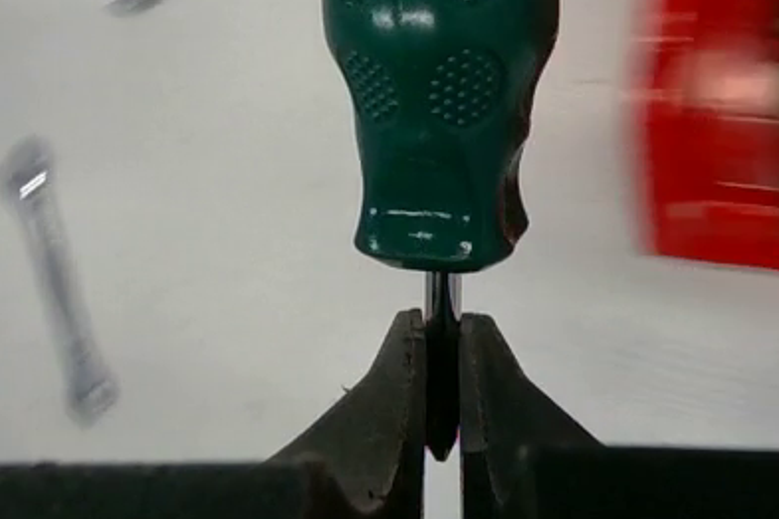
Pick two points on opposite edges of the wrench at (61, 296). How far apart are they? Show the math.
Physical size ≈ 15.0 cm
Endpoints: (18, 143), (96, 418)
Size in pixels = √((96 − 18)² + (418 − 143)²) = 286 px
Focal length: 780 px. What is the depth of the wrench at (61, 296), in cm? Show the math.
Distance = focal length × physical size ÷ size in pixels = 780 × 15.0 ÷ 286 = 40.9 cm
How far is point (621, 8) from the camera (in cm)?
29.0
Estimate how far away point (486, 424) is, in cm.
9.1
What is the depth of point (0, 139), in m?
0.416
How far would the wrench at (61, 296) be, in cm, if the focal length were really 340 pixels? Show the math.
Distance = focal length × physical size ÷ size in pixels = 340 × 15.0 ÷ 286 = 17.8 cm
